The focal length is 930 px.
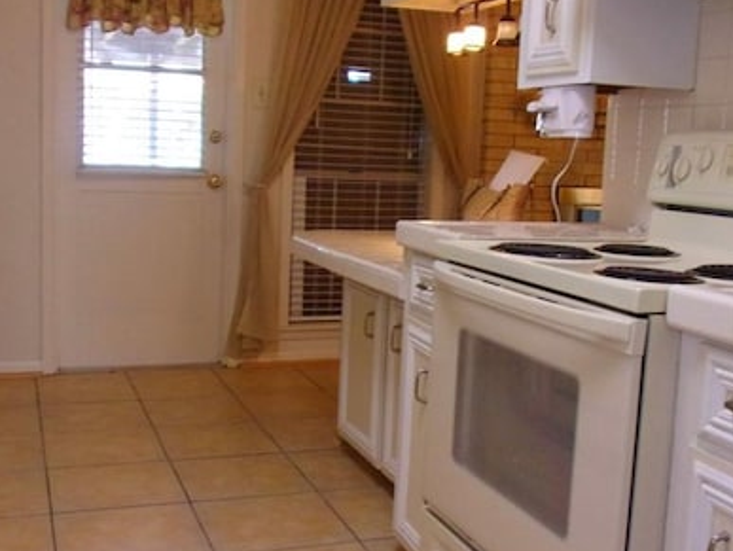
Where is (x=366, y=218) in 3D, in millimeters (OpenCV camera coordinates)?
(-1, -295, 4818)

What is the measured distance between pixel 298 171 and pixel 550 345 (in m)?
3.18

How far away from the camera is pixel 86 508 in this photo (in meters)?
2.81

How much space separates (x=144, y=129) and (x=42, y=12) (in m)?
0.68

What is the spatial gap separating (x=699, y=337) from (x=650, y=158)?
3.80 ft

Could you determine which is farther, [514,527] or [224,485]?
[224,485]

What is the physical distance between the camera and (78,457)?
325cm

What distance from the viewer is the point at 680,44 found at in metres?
2.30

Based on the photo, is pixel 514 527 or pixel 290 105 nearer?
pixel 514 527

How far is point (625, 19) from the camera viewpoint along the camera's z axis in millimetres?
2228

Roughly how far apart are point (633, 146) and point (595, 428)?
1230 mm

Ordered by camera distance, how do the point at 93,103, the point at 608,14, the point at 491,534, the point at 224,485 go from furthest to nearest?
the point at 93,103
the point at 224,485
the point at 608,14
the point at 491,534

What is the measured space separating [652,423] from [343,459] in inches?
77.8

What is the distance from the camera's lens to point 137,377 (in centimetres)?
434

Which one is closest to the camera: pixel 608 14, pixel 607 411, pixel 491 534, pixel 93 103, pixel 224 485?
pixel 607 411

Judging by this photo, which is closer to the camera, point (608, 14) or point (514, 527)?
point (514, 527)

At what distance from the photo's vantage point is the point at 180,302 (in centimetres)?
454

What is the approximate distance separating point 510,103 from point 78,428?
2674 mm

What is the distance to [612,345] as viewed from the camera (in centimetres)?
147

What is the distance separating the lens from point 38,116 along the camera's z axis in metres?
4.18

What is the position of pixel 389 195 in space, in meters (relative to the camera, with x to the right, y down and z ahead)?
(0.12, -0.41, 4.83)

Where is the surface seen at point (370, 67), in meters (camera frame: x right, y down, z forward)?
(0.02, -1.05, 4.67)

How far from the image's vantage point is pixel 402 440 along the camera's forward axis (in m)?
2.41
